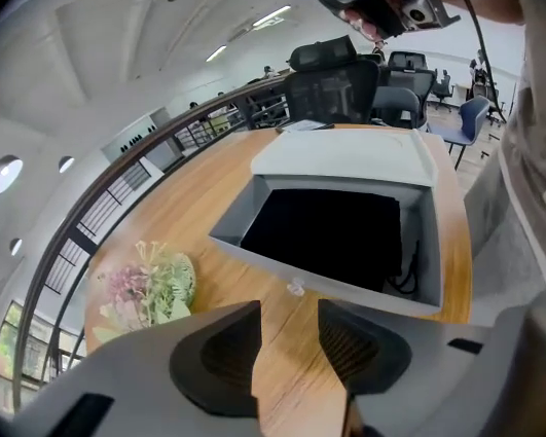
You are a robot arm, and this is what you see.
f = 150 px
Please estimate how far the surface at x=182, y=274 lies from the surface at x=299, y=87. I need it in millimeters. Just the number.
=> 962
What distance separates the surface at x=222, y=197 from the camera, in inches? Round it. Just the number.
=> 14
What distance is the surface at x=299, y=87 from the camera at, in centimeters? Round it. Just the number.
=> 69
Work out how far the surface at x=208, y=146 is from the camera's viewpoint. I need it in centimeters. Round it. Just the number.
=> 90
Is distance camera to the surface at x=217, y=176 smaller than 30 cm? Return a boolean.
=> false
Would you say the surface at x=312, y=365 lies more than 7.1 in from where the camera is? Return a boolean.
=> false
